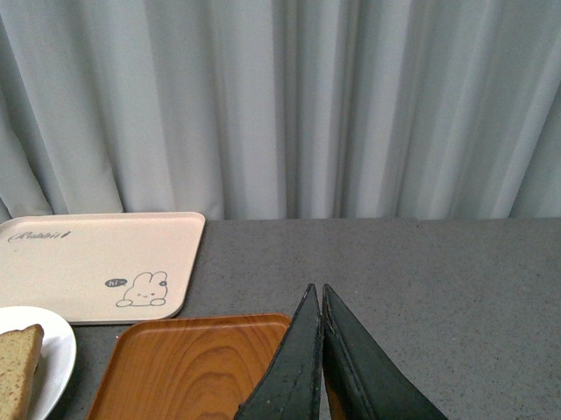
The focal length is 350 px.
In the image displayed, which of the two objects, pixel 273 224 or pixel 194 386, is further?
pixel 273 224

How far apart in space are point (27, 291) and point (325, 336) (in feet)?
1.911

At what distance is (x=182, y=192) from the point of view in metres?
0.654

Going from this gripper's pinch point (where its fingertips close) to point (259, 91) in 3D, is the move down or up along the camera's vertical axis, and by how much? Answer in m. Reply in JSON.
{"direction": "up", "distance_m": 0.222}

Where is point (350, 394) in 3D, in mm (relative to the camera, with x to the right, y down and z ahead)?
(14, 36, 68)

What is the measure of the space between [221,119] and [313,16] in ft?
0.719

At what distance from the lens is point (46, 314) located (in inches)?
16.78

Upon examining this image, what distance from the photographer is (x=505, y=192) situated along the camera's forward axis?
2.204ft

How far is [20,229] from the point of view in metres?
0.653

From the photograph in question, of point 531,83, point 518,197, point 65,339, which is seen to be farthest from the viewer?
point 518,197

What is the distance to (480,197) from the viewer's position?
2.300 feet

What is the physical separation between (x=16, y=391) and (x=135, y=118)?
0.410m

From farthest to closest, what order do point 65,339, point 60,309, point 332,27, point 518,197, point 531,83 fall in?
point 518,197 → point 531,83 → point 332,27 → point 60,309 → point 65,339

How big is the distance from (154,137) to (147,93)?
7.5cm

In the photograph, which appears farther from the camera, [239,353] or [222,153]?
[222,153]

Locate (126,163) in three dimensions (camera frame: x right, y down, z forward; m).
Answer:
(-0.277, -0.092, 0.625)

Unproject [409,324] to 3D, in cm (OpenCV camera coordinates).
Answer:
(16.9, 14.4, 45.5)

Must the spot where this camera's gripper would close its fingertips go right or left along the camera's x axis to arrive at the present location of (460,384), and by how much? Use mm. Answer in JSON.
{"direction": "right", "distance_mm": 190}

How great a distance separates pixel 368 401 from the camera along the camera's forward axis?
61mm

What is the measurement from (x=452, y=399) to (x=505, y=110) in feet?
1.659

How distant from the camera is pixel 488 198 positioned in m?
0.693

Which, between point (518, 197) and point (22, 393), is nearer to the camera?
point (22, 393)

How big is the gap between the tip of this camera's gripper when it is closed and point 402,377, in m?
0.038

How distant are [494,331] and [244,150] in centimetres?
46.6

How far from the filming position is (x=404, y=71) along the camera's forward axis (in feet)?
1.856

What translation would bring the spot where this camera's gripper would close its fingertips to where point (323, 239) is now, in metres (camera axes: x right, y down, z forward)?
(0.070, 0.023, 0.532)

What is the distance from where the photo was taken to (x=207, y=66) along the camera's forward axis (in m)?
0.550
